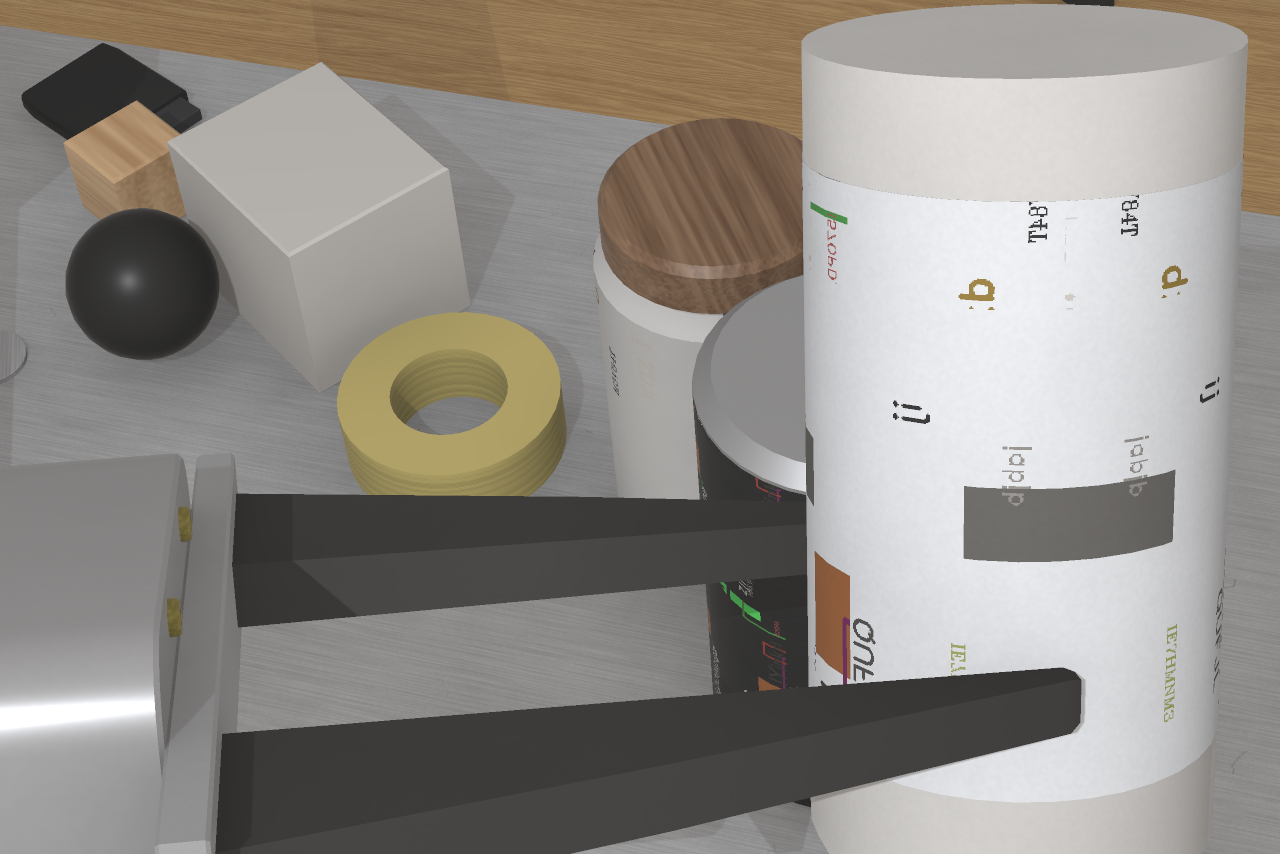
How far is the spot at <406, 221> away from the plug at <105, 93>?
15.6 centimeters
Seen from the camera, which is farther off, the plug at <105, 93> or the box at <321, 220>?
The plug
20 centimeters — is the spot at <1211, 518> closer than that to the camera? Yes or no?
No
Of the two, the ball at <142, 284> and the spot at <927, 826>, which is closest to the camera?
The spot at <927, 826>
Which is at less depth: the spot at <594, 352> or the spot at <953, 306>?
The spot at <953, 306>
